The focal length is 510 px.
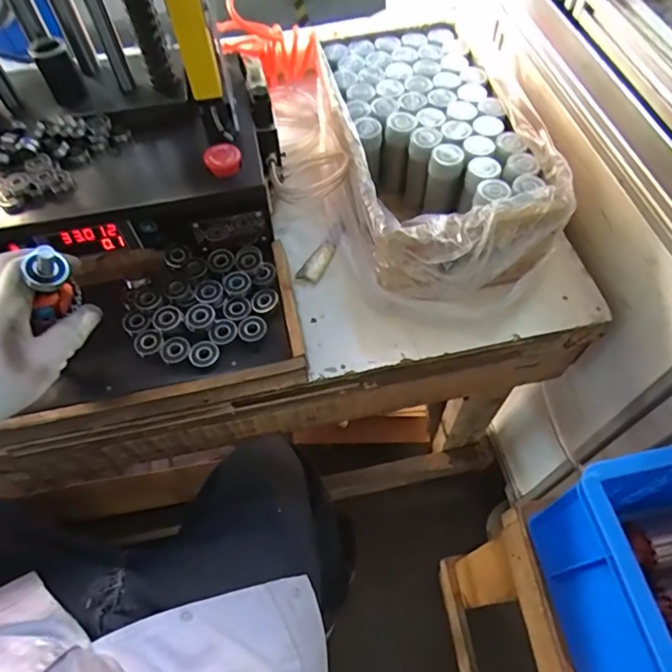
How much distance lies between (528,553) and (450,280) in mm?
315

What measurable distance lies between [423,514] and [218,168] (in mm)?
873

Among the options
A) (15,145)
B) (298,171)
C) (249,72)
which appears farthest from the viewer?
(298,171)

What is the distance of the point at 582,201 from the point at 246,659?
0.597 m

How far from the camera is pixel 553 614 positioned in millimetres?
522

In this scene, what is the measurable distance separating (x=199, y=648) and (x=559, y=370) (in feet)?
1.682

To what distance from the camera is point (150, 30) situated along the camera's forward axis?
1.699 ft

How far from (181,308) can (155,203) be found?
114 millimetres

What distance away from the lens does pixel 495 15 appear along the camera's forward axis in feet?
2.487

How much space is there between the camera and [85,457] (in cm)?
57.8

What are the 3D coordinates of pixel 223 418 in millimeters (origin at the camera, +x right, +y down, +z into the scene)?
(-127, 93, 574)

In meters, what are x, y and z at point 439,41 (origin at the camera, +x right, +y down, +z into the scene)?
(0.136, -0.387, 0.668)

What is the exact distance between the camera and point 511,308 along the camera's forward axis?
57.9 cm

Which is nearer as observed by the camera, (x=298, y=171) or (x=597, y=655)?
(x=597, y=655)

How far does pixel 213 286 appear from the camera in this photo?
22.39 inches

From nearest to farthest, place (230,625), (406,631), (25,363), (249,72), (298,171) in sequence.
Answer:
(25,363)
(230,625)
(249,72)
(298,171)
(406,631)

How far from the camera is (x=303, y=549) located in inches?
24.44

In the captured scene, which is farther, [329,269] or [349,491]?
[349,491]

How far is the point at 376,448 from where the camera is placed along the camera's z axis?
1171 millimetres

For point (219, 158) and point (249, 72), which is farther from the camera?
point (249, 72)

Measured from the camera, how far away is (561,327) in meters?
0.568

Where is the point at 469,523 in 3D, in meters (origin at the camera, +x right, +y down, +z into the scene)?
(0.283, 0.398, 1.084)

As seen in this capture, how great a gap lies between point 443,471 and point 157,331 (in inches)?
30.14
